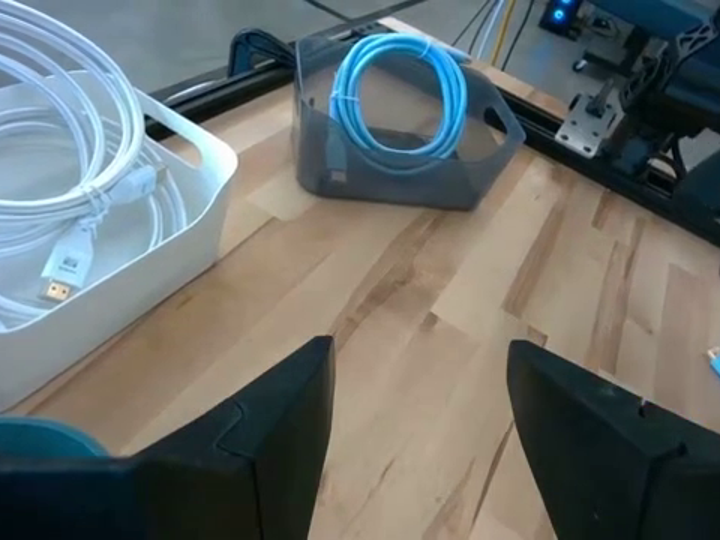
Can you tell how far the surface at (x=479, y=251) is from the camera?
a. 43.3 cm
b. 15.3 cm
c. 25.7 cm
a. 43.3 cm
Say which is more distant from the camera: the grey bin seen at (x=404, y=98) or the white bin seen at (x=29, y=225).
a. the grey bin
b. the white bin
a. the grey bin
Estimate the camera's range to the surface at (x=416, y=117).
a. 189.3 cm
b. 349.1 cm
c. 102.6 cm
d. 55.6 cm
d. 55.6 cm
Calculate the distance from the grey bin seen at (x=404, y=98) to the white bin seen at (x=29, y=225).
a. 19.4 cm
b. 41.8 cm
b. 41.8 cm
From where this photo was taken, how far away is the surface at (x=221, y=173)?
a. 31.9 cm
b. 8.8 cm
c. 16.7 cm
a. 31.9 cm
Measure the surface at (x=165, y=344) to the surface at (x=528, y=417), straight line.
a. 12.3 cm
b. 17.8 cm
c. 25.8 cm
c. 25.8 cm
